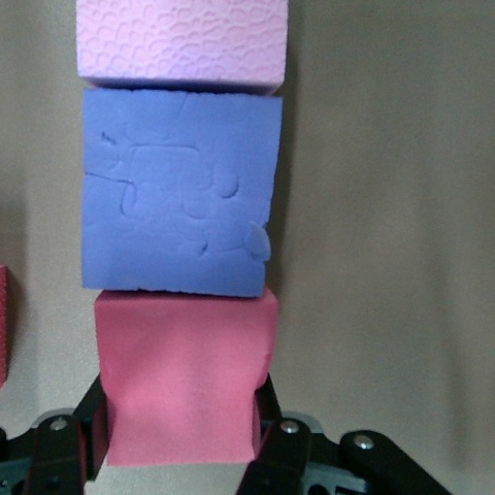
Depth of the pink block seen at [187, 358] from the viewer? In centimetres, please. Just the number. 12.7
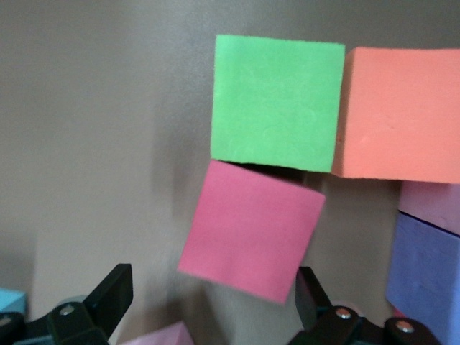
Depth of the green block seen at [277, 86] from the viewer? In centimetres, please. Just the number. 12.7
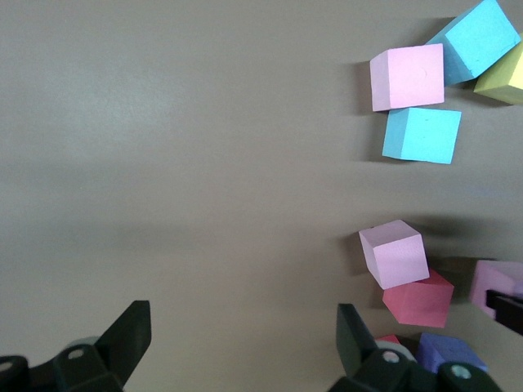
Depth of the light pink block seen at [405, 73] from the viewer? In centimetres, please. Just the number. 34.4
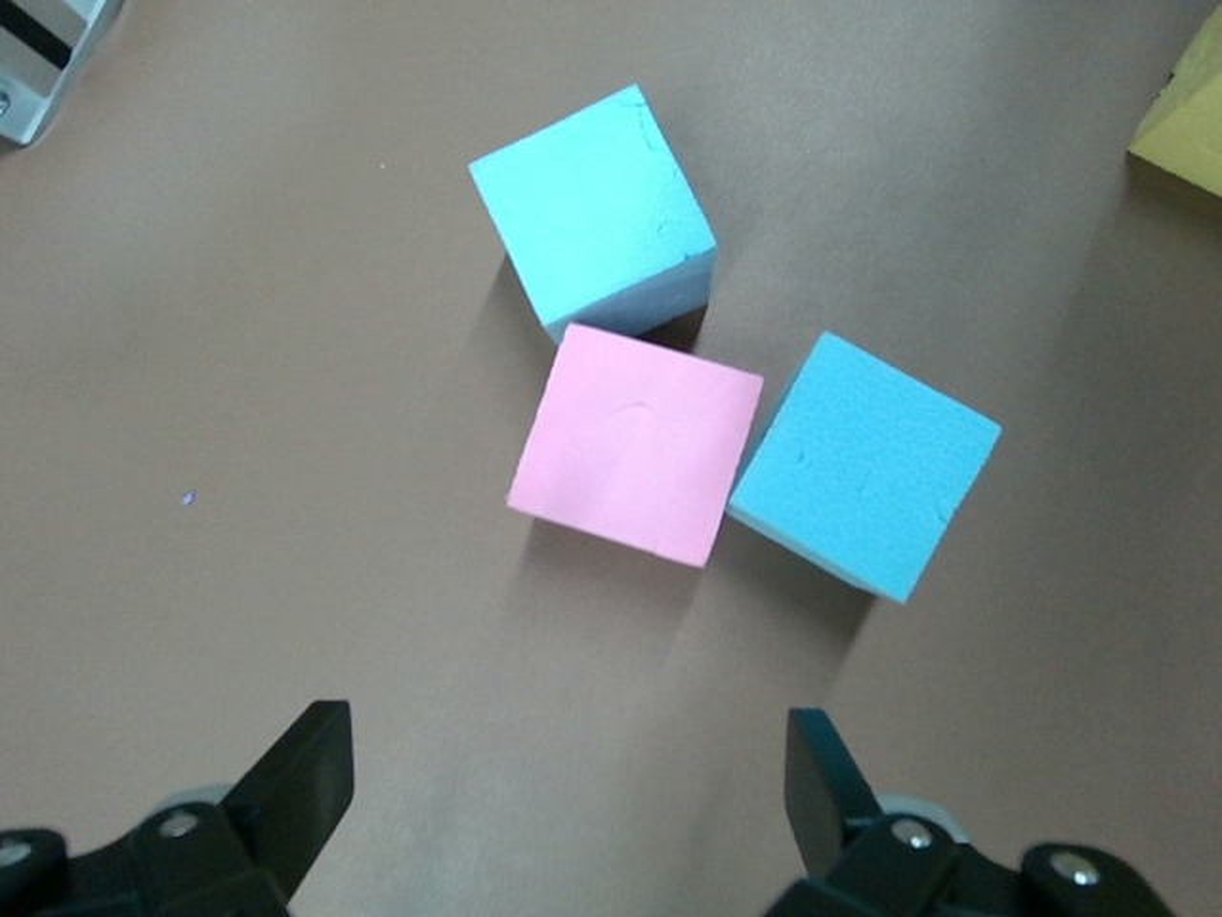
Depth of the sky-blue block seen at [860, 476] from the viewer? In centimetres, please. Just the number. 21.6
